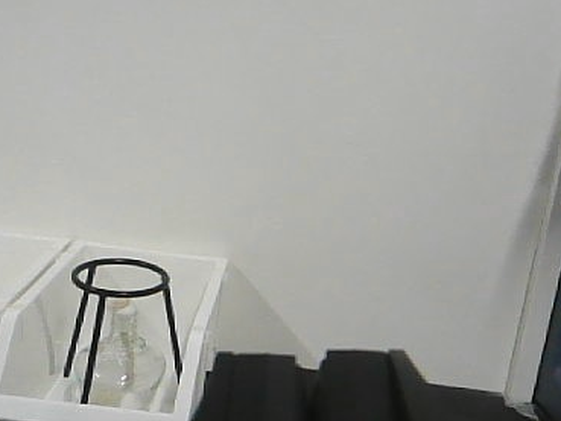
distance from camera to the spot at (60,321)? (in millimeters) 705 mm.
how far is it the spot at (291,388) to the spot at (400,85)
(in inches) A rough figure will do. 26 in.
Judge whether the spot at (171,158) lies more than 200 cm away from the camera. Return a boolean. False
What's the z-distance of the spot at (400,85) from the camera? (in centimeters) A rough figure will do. 73 cm.
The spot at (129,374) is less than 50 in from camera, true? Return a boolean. True
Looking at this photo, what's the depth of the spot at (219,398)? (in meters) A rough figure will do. 0.10 m.
